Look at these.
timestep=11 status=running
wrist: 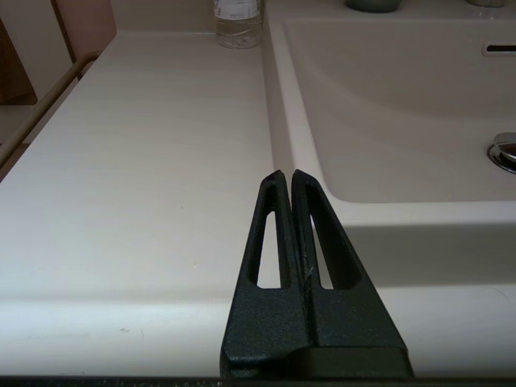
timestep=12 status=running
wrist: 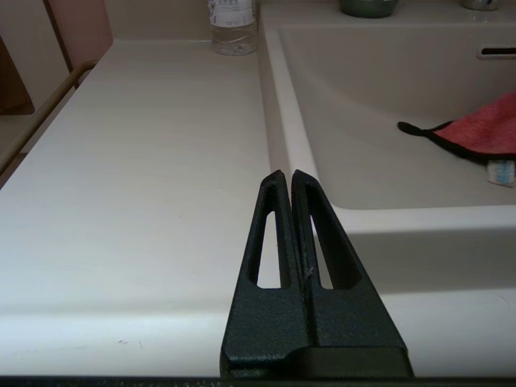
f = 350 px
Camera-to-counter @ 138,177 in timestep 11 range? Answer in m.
approximately 0.289 m
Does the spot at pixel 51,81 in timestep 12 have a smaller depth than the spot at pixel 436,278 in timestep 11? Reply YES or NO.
NO
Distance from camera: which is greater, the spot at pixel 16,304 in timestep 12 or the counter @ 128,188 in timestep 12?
the counter @ 128,188 in timestep 12
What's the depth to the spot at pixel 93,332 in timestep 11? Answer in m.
approximately 0.191 m
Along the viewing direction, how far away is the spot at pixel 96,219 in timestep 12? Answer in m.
approximately 0.259 m
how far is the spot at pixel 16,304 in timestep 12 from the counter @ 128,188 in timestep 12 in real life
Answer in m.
approximately 0.114 m
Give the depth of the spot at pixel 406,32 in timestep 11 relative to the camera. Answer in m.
approximately 0.430 m
